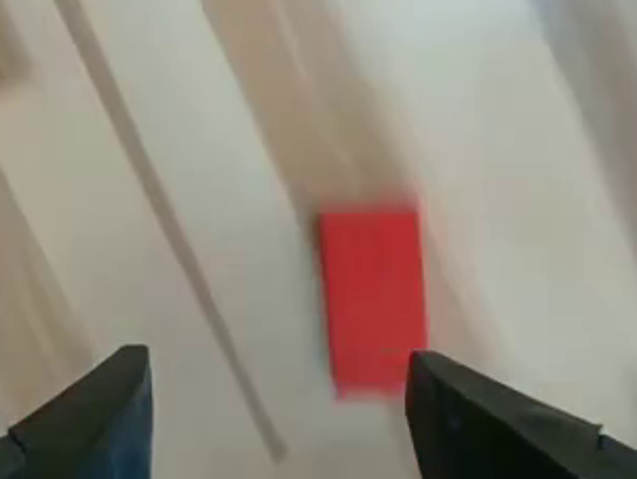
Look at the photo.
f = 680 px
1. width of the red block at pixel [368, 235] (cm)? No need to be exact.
A grasp on the red block at pixel [368, 235] requires a jaw opening of about 3 centimetres.
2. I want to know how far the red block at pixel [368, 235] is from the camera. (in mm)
The red block at pixel [368, 235] sits 218 millimetres from the camera.
